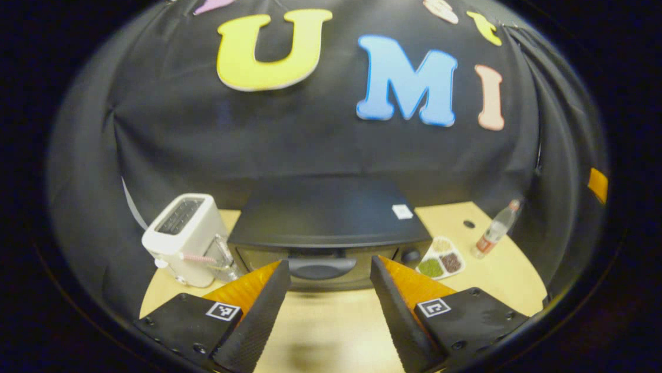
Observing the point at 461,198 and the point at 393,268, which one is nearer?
the point at 393,268

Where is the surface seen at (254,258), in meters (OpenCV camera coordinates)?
(-0.115, 0.126, 0.251)

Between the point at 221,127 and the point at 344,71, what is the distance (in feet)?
1.380

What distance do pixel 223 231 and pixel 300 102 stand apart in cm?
45.1

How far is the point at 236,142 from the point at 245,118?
0.093 m

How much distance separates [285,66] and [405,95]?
383 millimetres

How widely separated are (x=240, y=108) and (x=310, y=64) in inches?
9.93

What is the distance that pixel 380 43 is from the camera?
40.3 centimetres

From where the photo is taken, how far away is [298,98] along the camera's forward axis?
48.2cm

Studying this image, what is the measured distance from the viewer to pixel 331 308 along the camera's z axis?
11.52 inches

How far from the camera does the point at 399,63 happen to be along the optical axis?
44.1 centimetres

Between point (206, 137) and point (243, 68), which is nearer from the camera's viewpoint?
point (243, 68)

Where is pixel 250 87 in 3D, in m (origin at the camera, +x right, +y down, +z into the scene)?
(-0.230, -0.323, 0.437)

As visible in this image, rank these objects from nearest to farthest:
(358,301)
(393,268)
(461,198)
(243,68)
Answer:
(393,268) < (358,301) < (243,68) < (461,198)

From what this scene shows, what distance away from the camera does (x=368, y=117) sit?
1.748 ft

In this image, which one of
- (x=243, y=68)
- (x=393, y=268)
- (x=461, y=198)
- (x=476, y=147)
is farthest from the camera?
(x=461, y=198)

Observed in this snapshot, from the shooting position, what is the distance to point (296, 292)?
32.5 centimetres

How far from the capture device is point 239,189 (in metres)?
0.630

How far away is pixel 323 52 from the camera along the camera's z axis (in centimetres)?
41.8

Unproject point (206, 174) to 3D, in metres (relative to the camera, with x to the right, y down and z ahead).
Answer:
(-0.452, -0.045, 0.574)

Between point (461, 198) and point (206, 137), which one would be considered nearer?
point (206, 137)

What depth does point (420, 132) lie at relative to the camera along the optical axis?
568mm

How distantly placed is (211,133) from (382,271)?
24.25 inches
